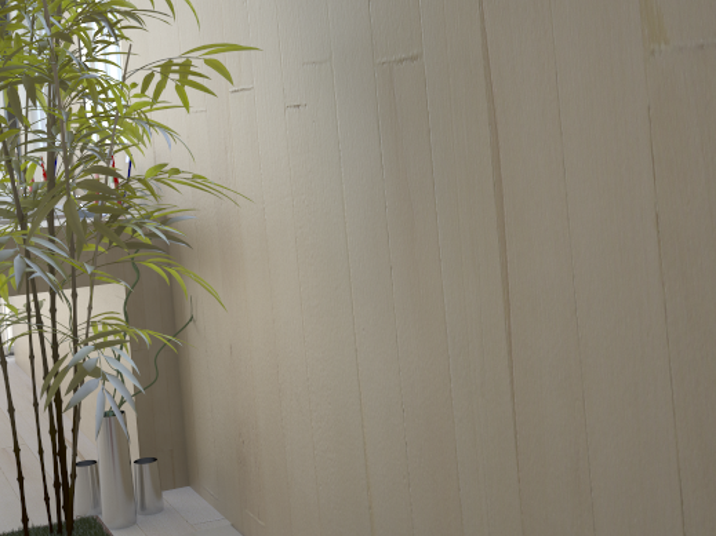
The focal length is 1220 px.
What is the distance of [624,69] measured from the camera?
144 cm

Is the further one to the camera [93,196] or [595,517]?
[93,196]

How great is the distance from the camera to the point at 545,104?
1.60 meters

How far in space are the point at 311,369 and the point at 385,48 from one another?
78 centimetres

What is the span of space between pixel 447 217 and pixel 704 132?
615mm

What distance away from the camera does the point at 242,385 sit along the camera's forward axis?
2.96m

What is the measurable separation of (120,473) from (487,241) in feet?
5.58

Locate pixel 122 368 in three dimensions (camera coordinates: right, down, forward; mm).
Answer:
(-402, 170, 2098)

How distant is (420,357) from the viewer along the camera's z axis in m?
2.05

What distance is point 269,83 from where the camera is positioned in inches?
100

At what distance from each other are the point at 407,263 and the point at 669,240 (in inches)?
27.2

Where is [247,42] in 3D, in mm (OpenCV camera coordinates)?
(-242, -495, 2636)

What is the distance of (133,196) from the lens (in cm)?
219

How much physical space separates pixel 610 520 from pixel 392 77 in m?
0.79

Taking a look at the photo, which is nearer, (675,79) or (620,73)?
(675,79)

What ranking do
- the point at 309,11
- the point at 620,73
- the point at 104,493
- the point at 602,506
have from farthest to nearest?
the point at 104,493
the point at 309,11
the point at 602,506
the point at 620,73

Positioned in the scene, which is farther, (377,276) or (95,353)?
(95,353)

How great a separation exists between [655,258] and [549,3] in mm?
364

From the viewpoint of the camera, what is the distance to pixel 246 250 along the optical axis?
281cm

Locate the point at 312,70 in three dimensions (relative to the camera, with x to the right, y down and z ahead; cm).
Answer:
(-9, -38, 232)

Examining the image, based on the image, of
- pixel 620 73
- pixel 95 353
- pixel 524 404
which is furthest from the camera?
pixel 95 353

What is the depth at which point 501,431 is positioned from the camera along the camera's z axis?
6.01 feet

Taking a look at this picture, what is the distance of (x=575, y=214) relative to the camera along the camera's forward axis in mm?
1578
